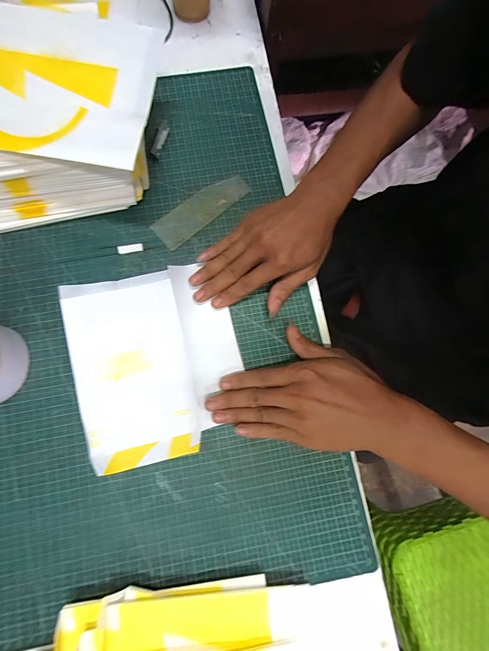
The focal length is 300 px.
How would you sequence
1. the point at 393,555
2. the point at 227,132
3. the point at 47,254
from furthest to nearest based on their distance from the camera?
the point at 393,555 > the point at 227,132 > the point at 47,254

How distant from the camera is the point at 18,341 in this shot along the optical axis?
0.301 meters

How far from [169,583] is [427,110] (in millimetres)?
550

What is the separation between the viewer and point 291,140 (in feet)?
3.519

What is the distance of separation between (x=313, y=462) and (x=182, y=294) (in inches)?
8.56

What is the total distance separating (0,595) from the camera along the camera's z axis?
0.910 ft

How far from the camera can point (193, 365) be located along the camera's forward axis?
323 mm

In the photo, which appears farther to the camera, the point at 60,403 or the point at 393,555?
the point at 393,555

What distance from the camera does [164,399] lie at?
1.016 feet

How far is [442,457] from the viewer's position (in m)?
0.281

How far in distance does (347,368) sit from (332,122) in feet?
3.980

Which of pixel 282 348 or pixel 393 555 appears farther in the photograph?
pixel 393 555

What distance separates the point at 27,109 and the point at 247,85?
10.62 inches

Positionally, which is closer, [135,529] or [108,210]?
[135,529]

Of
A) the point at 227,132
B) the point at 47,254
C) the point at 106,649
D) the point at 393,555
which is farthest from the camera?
the point at 393,555

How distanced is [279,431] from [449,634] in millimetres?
492

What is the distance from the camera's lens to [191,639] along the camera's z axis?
270 mm

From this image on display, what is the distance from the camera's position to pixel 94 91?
0.267 metres

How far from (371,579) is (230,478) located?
15.5 centimetres

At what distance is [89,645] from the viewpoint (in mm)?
257

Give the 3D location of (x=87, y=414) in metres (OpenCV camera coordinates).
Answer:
(-0.157, 0.085, 0.294)

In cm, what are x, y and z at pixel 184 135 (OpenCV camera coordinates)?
(-8.0, -24.7, 36.1)

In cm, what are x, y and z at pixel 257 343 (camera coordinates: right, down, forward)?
(1.0, 1.5, 33.6)
